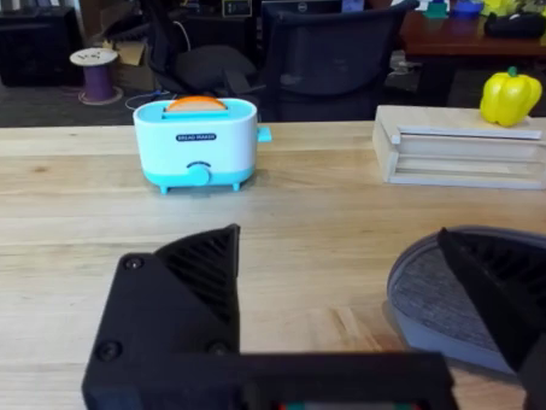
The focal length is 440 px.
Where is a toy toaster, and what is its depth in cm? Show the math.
Position in the image: (200, 134)
Endpoints: (200, 97), (205, 185)
Apparent size = √((205 − 200)² + (185 − 97)²) = 88 px
Actual size ≈ 9.8 cm
Distance = focal length × actual size / apparent size = 440 × 9.8 / 88 = 49.0 cm
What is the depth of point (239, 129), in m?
0.467
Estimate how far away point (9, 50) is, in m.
2.802
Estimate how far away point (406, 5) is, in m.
1.316
